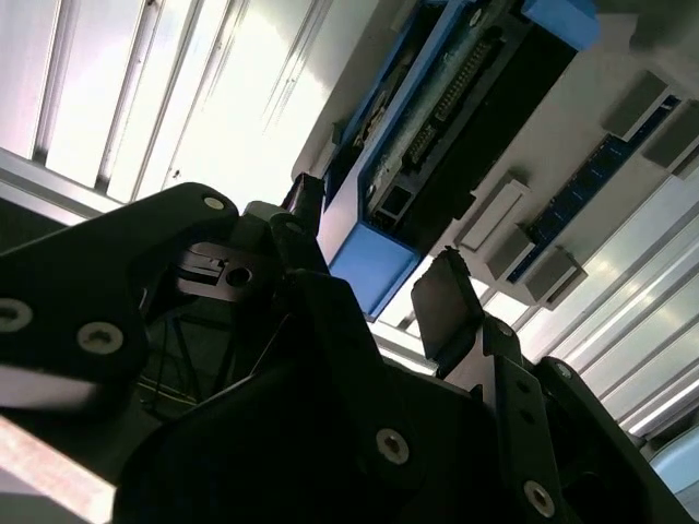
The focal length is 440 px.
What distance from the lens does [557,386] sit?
4.31 inches

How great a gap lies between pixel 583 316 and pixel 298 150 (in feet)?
0.837

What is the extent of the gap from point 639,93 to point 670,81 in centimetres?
14.6

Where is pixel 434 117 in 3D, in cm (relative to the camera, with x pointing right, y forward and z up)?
(2.3, 11.4, 3.8)

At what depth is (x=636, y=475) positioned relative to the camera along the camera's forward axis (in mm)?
87

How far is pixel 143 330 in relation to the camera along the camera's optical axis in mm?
64

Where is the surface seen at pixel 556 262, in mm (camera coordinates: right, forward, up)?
(143, 296, -2)

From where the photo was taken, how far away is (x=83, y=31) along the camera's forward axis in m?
0.239

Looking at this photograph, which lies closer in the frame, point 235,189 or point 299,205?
point 299,205

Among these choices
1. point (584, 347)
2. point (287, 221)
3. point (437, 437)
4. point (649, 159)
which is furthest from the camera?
point (584, 347)

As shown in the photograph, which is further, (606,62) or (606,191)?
(606,191)

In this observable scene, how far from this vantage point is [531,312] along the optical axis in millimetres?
340

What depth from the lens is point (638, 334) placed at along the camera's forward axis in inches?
13.78

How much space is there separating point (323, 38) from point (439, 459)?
0.762 ft

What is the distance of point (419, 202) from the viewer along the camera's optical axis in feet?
0.406

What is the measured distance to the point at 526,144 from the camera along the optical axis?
0.263 m

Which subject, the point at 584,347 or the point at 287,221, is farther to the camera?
the point at 584,347

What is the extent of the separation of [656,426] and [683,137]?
0.971 ft

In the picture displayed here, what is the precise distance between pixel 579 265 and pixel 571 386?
20.9 cm

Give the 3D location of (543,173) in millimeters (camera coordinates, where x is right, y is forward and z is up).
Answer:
(124, 273, 55)

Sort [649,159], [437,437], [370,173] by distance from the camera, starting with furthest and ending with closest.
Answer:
[649,159] → [370,173] → [437,437]

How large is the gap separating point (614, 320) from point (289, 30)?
32.0 cm

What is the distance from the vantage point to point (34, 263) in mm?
66
